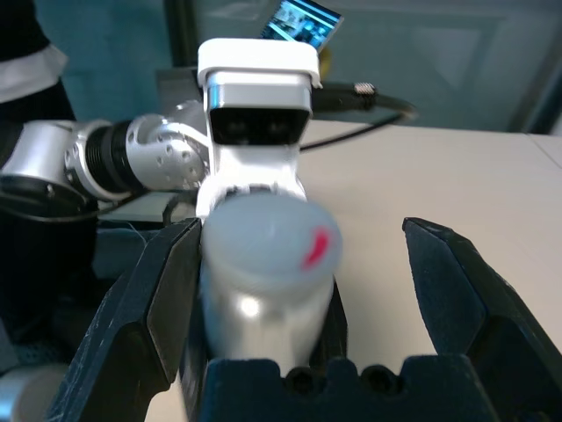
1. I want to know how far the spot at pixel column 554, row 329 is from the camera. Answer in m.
0.35
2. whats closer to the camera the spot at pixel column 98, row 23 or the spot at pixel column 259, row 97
spot at pixel column 259, row 97
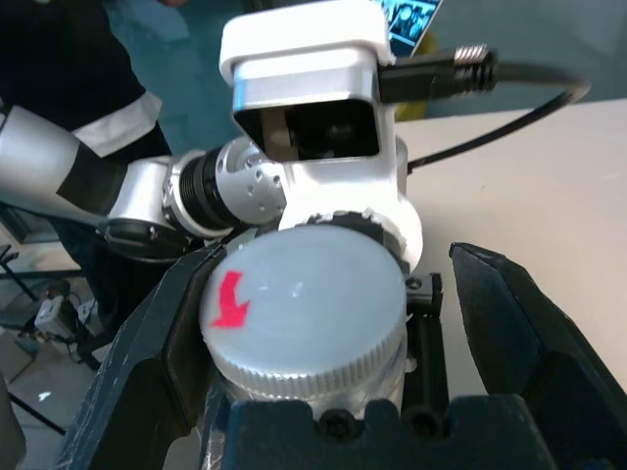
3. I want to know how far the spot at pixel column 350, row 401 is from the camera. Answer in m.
0.09
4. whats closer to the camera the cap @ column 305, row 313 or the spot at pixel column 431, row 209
cap @ column 305, row 313
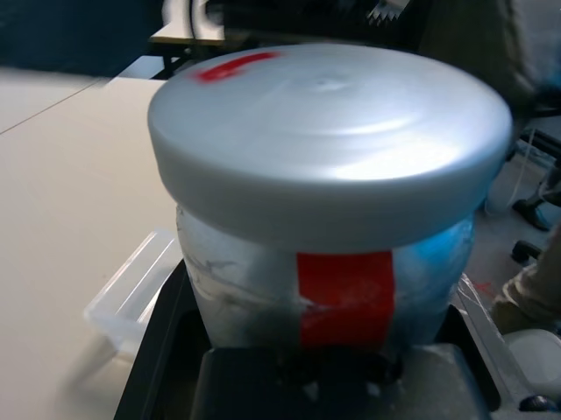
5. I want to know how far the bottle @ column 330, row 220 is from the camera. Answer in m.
0.05
